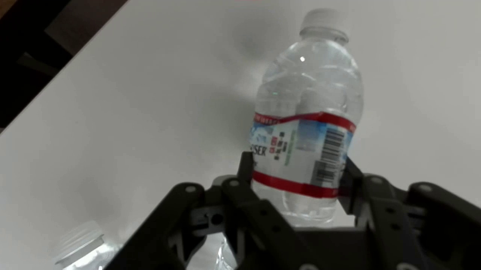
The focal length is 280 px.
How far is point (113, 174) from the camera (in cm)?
20.2
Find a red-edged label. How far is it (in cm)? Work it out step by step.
Pixel: (304, 150)
Opposite edges: (249, 139), (345, 160)
Apparent span = sqrt((345 - 249)**2 + (160 - 139)**2) = 98 px
Real span ~ 5.1 cm
Depth = focal length * real span / apparent span = 280 * 5.1 / 98 = 14.6 cm
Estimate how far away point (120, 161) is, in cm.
20.3
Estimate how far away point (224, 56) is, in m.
0.207
